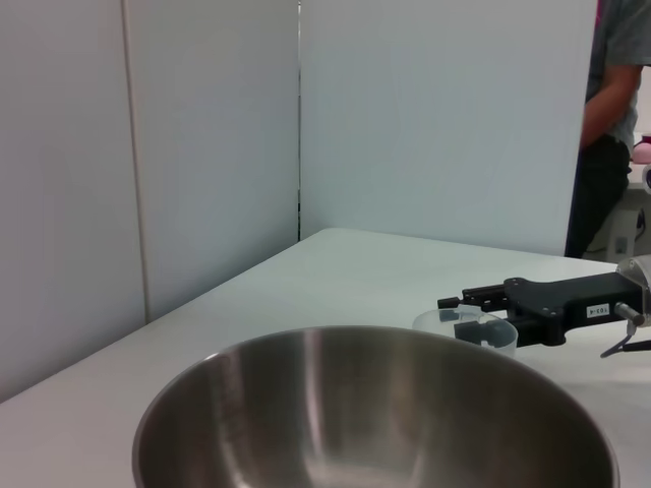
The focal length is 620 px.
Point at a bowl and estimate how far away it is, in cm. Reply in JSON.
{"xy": [377, 417], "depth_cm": 38.1}
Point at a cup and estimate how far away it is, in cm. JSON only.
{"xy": [466, 326], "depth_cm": 46.5}
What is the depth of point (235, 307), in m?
0.658
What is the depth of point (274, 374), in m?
0.372
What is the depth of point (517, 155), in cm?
82.8
